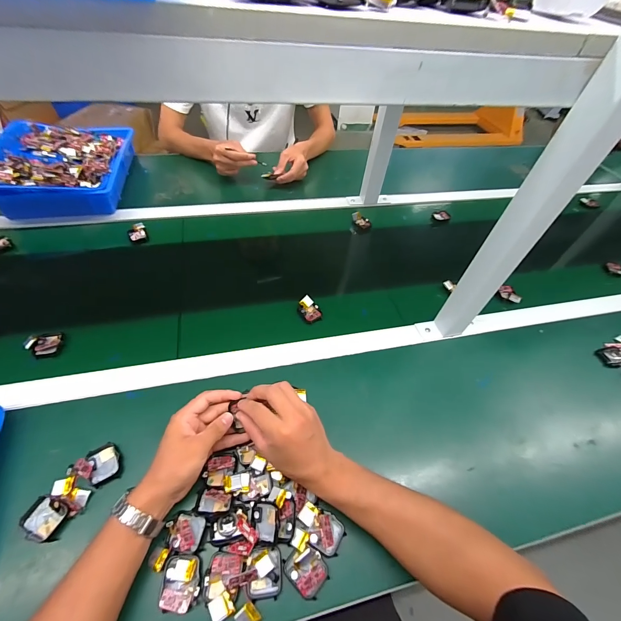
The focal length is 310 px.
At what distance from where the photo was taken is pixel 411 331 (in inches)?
22.03

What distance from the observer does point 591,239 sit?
106.3 cm

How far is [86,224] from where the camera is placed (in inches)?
27.05

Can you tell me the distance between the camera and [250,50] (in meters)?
0.22

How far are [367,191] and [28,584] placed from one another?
2.862ft

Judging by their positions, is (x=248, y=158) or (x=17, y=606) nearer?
(x=17, y=606)

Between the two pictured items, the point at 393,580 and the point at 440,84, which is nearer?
the point at 440,84

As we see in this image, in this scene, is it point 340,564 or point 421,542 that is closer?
point 421,542

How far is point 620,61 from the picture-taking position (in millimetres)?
267

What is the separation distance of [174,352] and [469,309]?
1.589ft

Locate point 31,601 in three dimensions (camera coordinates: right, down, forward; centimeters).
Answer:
(-29.0, 30.2, 31.7)

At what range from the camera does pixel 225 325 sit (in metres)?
0.59

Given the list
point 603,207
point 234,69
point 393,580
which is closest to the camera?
point 234,69

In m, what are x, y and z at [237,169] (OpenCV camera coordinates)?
(-0.189, -0.363, 0.789)

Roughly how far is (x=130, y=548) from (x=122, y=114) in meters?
2.35

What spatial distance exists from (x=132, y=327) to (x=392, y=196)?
2.323ft

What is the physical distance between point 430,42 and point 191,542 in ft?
1.75

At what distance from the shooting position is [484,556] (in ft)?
0.98

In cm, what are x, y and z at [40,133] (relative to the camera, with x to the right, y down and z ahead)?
(-65.5, -42.9, 74.2)

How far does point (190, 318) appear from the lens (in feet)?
1.85

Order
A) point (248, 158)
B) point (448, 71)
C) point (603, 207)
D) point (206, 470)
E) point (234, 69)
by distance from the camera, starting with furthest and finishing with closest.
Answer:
point (603, 207)
point (248, 158)
point (206, 470)
point (448, 71)
point (234, 69)

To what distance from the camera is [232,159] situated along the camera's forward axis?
769 mm

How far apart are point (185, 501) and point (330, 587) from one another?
0.19 metres
